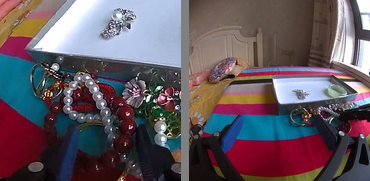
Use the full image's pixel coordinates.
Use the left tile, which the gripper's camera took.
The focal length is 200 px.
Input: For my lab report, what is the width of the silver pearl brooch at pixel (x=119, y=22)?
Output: around 0.9 inches
